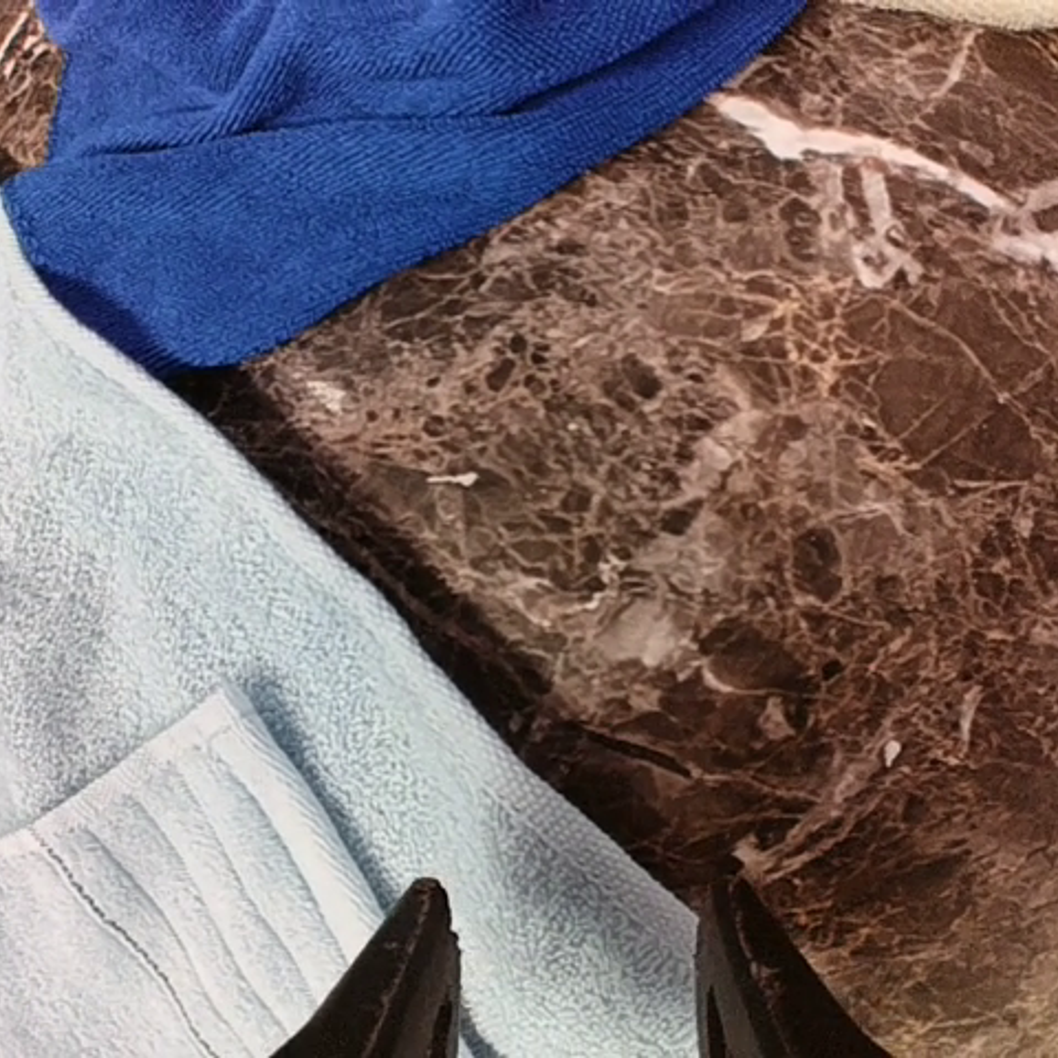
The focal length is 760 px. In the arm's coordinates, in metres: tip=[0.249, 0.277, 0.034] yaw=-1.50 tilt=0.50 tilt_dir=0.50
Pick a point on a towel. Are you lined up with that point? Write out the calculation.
Towel: pixel (98, 567)
Going straight down, the gripper lands at: (596, 875)
Error right in the image ≈ -0.107 m
Error up in the image ≈ 0.045 m
Image right, in the arm's axes = (cos(yaw), sin(yaw)) = (cos(-1.50), sin(-1.50)) = (0.071, -0.997)
Image up, in the arm's axes = (-sin(yaw), cos(yaw)) = (0.997, 0.071)
Move = error right × image right + error up × image up = -0.107 × (0.071, -0.997) + 0.045 × (0.997, 0.071) = (0.037, 0.110) m
New position = tip + move = (0.249, 0.277) + (0.037, 0.110) = (0.286, 0.387) m
Distance to move = √(0.037² + 0.110²) = 0.116 m
Lined up (within 0.02 m)? 0.116 ≥ 0.02, so no
